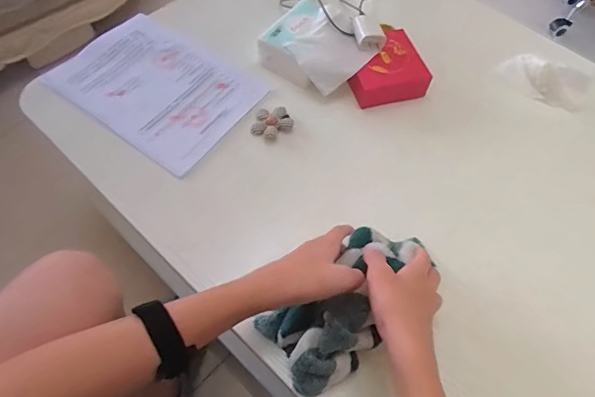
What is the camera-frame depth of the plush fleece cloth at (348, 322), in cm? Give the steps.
Edges: (287, 362), (422, 244)
Real size parallel to the image plane: about 20.3 cm
Apparent size = sqrt((422 - 287)^2 + (362 - 244)^2) = 179 px
Focal length: about 440 px
Depth = focal length * real size / apparent size = 440 * 20.3 / 179 = 49.9 cm
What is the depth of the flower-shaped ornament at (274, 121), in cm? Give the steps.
Edges: (251, 125), (294, 125)
Real size parallel to the image plane: about 6.4 cm
Apparent size = 294 - 251 = 43 px
Depth = focal length * real size / apparent size = 440 * 6.4 / 43 = 65.5 cm
